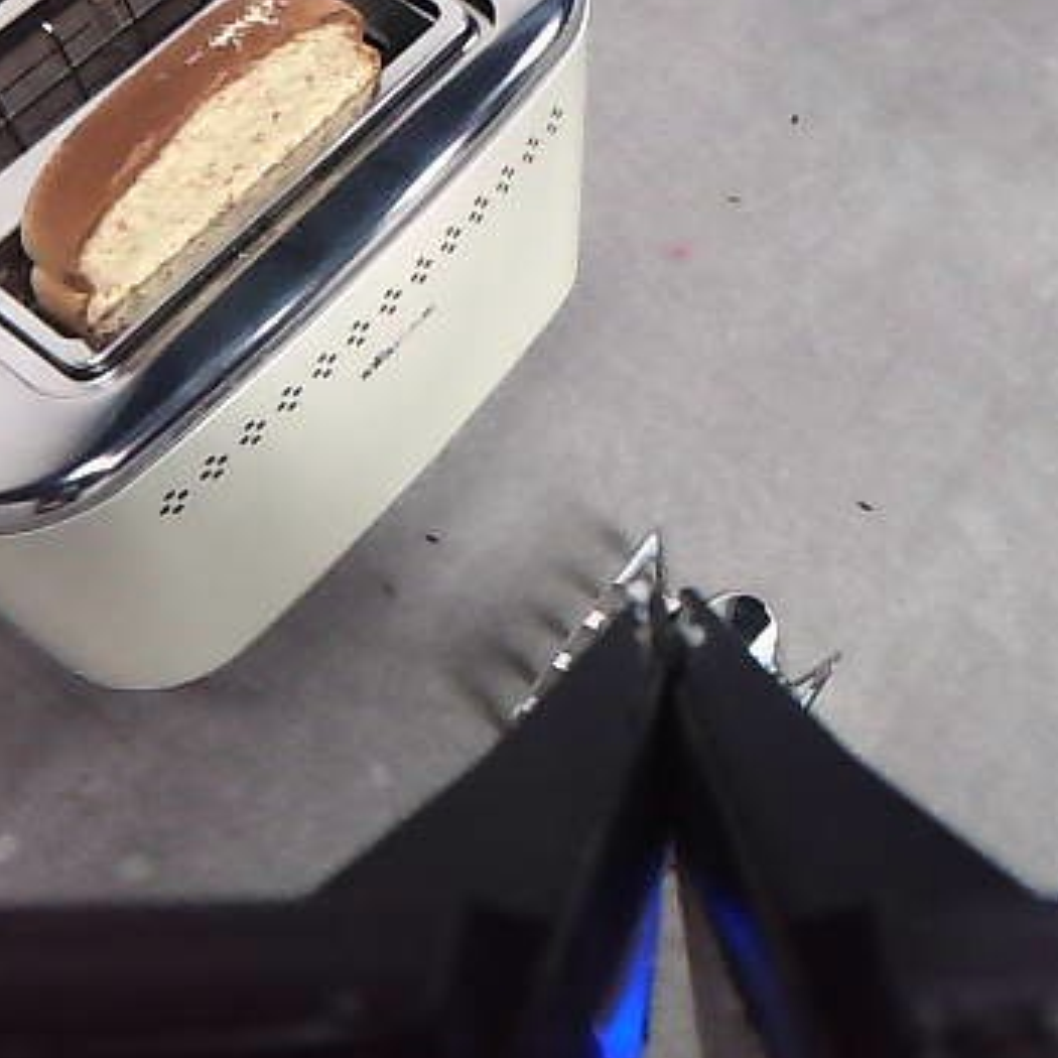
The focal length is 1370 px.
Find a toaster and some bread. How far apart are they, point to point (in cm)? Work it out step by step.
Toaster: at (143, 491), depth ≈ 34.7 cm
Bread: at (258, 86), depth ≈ 33.6 cm
Offset across the image ≈ 10.5 cm
Depth offset = 34.7 − 33.6 = 1.1 cm
Distance = √(offset across the image² + depth offset²) = √(10.5² + 1.1²) = 10.6 cm
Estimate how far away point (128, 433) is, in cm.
33.7
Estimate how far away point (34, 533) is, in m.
0.333
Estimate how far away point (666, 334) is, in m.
0.565
